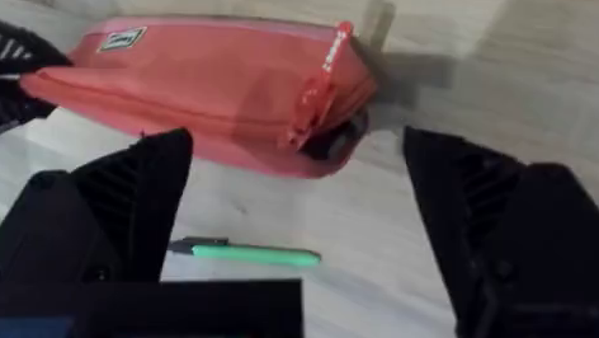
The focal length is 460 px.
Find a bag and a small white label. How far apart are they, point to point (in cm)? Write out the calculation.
Bag: at (259, 81), depth ≈ 26.4 cm
Small white label: at (125, 38), depth ≈ 31.7 cm
Offset in the image plane ≈ 10.1 cm
Depth offset = 31.7 - 26.4 = 5.3 cm
Total distance = √(offset in the image plane² + depth offset²) = √(10.1² + 5.3²) = 11.4 cm
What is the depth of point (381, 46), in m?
0.298
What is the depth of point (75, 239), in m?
0.117
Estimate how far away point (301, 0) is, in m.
0.309
